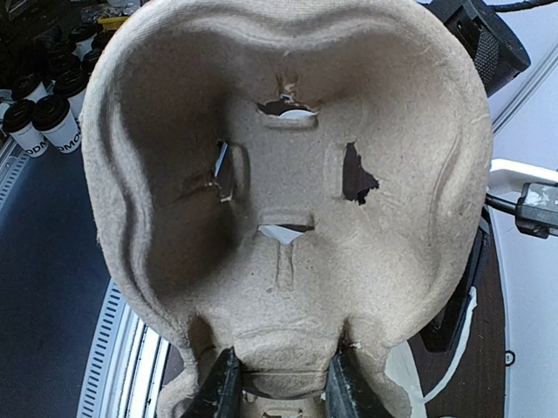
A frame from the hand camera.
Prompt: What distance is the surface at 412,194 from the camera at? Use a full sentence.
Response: The range from the camera to the surface at 412,194 is 7.9 cm.

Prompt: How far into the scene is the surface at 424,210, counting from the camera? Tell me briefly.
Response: The depth of the surface at 424,210 is 7.5 cm.

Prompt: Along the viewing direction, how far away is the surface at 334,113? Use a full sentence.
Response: The camera is separated from the surface at 334,113 by 9.2 cm.

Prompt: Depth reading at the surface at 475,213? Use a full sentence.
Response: From the viewpoint of this photo, the surface at 475,213 is 6.7 cm away.

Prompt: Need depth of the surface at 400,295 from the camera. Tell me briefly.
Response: The depth at the surface at 400,295 is 8.5 cm.

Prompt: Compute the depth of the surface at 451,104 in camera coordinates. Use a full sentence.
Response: The camera is separated from the surface at 451,104 by 6.2 cm.

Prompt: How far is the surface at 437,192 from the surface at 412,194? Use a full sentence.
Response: The distance separating the surface at 437,192 and the surface at 412,194 is roughly 1.0 cm.

